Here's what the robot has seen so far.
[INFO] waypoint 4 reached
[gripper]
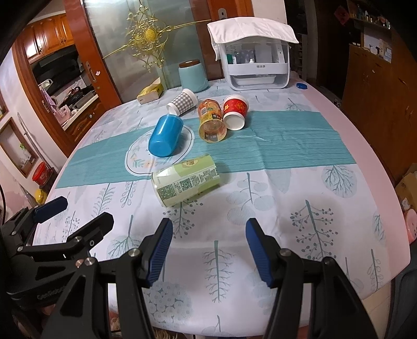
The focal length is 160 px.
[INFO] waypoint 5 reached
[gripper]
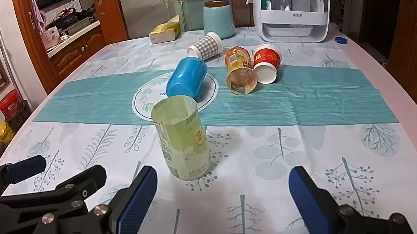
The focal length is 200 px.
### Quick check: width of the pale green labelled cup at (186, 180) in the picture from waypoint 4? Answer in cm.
5.9 cm.

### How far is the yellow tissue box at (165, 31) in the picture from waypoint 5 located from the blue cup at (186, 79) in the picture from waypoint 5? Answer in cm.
43.8 cm.

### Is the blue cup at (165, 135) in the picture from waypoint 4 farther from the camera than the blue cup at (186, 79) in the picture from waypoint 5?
No.

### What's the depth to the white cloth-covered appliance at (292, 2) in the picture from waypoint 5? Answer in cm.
56.9 cm.

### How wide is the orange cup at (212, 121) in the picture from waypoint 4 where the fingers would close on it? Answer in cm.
5.2 cm.

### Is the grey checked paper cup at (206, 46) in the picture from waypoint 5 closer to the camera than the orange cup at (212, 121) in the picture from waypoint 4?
No.

